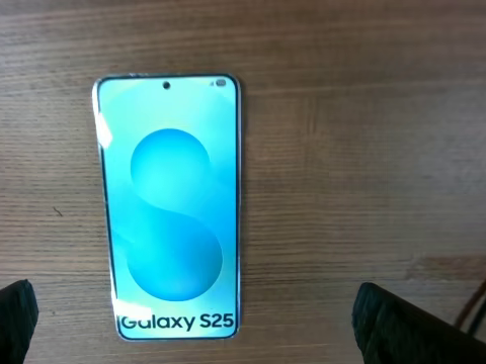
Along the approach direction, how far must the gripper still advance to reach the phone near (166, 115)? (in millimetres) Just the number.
86

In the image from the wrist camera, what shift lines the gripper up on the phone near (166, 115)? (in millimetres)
left: 16; up: 31

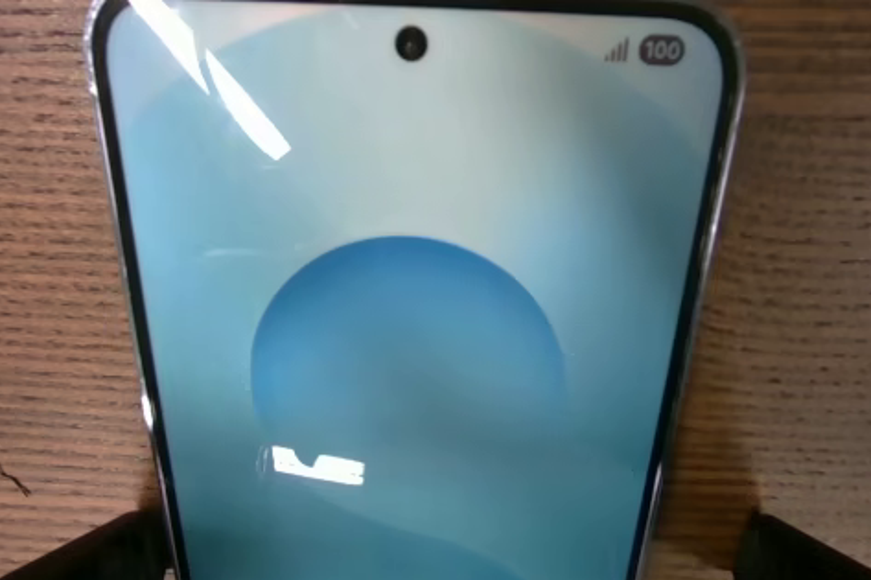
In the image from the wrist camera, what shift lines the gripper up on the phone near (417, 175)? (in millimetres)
left: 4; up: 58

